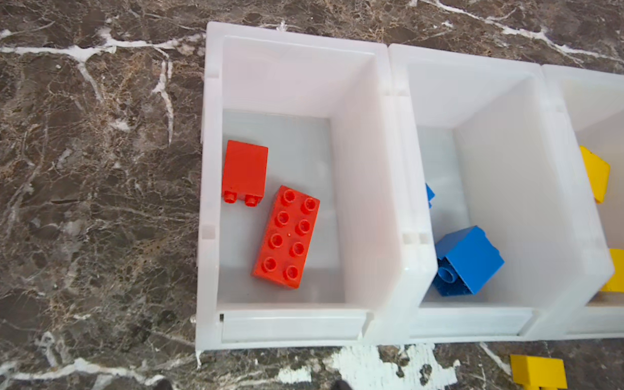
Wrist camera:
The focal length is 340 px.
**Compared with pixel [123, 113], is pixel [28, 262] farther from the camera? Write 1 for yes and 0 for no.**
0

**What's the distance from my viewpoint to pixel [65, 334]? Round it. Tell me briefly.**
Maybe 19 centimeters.

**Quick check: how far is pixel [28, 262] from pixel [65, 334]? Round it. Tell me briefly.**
Roughly 5 centimeters in a straight line.

